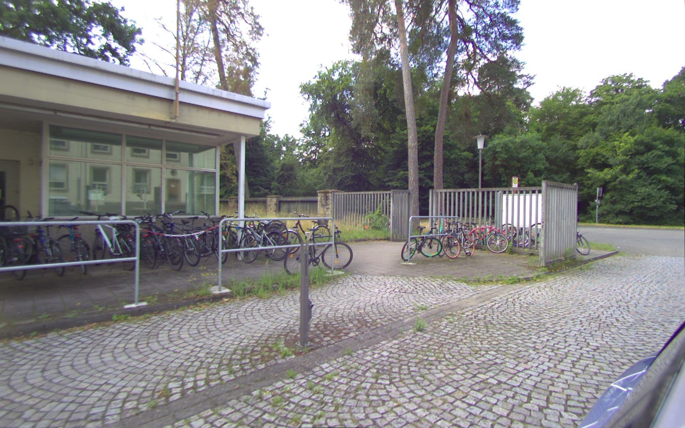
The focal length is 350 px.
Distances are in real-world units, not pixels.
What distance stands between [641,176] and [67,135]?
173 ft

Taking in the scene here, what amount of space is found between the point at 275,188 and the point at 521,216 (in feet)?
131

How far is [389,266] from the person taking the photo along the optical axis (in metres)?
8.27

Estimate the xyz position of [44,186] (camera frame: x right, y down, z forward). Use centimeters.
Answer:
(-631, -48, 761)

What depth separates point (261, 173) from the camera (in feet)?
176

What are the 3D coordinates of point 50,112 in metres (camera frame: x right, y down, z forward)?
(-5.68, -1.84, 7.00)

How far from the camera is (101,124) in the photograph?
7998mm

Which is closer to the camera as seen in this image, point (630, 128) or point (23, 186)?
point (23, 186)

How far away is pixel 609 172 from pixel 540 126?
1174 cm

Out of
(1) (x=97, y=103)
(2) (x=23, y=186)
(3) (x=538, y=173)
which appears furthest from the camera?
(3) (x=538, y=173)

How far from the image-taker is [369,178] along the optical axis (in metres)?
45.2

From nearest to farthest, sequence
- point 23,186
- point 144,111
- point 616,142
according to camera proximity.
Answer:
point 144,111 < point 23,186 < point 616,142

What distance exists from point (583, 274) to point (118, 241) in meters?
10.6

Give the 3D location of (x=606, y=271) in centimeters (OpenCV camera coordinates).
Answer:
(695, 154, 917)

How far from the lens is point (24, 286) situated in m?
5.63

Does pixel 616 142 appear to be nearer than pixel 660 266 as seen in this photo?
No

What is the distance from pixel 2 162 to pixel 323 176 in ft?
140

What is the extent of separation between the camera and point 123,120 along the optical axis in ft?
23.8

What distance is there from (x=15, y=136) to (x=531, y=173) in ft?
152

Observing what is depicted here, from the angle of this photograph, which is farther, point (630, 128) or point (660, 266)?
point (630, 128)

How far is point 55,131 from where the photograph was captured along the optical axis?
887 cm

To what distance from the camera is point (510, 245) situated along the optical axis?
11981 millimetres

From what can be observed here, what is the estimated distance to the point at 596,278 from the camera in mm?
8215
